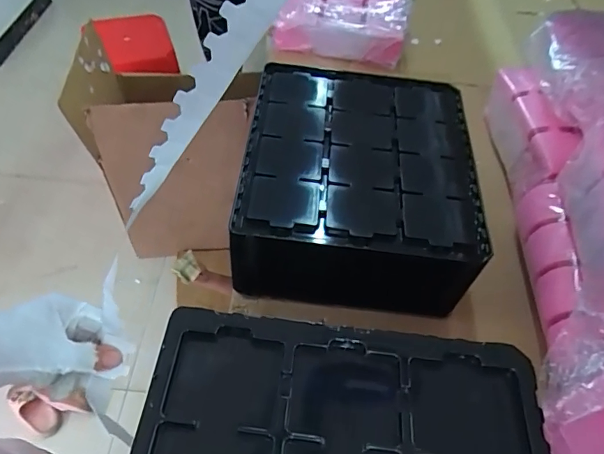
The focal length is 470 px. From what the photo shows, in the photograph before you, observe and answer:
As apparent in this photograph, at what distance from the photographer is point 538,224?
75.4 centimetres

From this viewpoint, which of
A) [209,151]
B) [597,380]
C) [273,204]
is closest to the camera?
[597,380]

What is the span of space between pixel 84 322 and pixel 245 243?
9.71 inches

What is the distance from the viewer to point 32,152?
75.63 inches

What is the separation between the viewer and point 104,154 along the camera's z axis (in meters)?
1.224

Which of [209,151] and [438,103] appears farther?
[209,151]

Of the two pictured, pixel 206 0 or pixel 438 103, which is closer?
pixel 438 103

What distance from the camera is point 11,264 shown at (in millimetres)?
1756

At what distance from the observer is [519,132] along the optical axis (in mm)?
900

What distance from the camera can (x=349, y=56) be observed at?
3.740ft

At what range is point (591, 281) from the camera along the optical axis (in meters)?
0.594

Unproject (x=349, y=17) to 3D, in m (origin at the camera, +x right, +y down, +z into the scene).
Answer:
(0.118, -0.518, 1.168)

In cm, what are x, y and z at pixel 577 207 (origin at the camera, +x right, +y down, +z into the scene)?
(38.3, -2.8, 66.7)

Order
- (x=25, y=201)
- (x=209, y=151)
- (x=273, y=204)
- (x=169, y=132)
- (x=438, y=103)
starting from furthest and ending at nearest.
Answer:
1. (x=25, y=201)
2. (x=209, y=151)
3. (x=438, y=103)
4. (x=273, y=204)
5. (x=169, y=132)

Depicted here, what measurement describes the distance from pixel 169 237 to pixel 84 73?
554 millimetres

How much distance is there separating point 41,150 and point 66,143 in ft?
0.334

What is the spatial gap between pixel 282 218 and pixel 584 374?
0.369 metres

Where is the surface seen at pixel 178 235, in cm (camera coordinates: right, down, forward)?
(-40.9, 2.9, 154.1)

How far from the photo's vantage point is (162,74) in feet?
5.093

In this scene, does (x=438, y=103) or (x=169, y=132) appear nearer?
(x=169, y=132)

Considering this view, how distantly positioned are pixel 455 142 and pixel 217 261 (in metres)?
1.023

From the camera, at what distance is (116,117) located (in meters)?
1.119

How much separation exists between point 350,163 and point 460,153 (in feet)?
0.560
